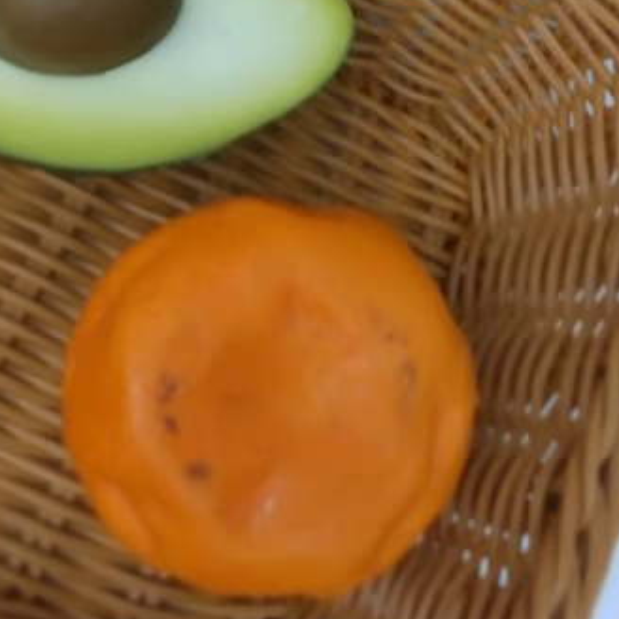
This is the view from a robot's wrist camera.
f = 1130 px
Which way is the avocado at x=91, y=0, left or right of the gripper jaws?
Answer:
Left
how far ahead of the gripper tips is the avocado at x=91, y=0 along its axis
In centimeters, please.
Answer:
9.7 centimeters
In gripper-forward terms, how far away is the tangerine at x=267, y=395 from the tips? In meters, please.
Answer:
0.062 meters
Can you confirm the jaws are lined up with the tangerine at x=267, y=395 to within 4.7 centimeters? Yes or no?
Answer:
Yes
